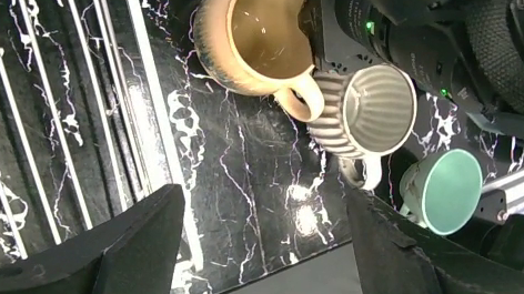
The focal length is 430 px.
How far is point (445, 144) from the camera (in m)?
0.543
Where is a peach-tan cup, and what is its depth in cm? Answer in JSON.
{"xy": [253, 31], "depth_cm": 38.9}
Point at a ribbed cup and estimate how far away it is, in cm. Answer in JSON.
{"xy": [375, 110], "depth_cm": 43.4}
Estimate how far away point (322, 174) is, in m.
0.466
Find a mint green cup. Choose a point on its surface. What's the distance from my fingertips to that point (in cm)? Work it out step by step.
Where the fingertips would meet: pixel (265, 201), depth ~ 14.9 cm
Mint green cup: pixel (445, 192), depth ~ 49.3 cm
Forward = object depth - fingertip depth = 49.3 - 14.9 = 34.4 cm
Right of the fingertips ~ 20.1 cm
Down from the fingertips ~ 3.5 cm
Distance = sqrt(forward**2 + right**2 + down**2) = sqrt(34.4**2 + 20.1**2 + 3.5**2) = 40.0 cm
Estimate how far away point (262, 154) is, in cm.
43.3
